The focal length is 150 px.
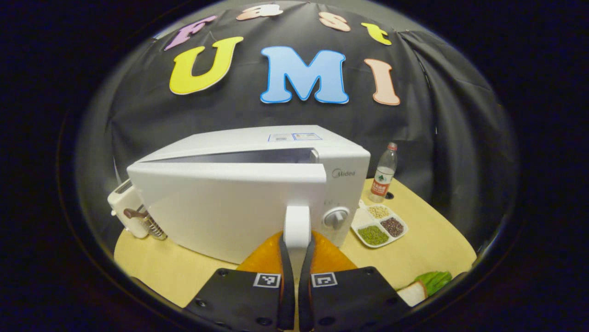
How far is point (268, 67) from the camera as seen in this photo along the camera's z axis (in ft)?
1.42

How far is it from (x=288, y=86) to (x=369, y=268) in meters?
0.60

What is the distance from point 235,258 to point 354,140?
624 mm

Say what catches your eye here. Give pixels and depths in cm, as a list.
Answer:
- control knob [336, 216]: 22.2 cm
- microwave oven [343, 152]: 18.0 cm
- handle [297, 226]: 12.1 cm

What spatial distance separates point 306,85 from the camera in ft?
1.59

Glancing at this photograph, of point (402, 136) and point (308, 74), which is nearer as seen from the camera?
point (308, 74)

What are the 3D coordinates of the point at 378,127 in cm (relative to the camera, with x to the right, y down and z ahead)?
(38.2, -21.6, 57.1)

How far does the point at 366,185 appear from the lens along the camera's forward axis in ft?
1.87

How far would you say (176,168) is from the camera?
13.4cm

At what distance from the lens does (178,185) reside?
0.14 meters

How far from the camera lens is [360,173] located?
19.3cm

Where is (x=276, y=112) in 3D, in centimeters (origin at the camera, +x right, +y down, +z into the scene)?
(-6.8, -24.0, 51.2)

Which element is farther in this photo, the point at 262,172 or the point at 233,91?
the point at 233,91

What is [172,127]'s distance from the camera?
412 mm

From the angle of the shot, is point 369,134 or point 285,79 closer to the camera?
point 285,79

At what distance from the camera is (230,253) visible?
20.2 centimetres

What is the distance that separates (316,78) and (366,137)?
358 mm

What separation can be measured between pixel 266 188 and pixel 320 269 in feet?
0.31
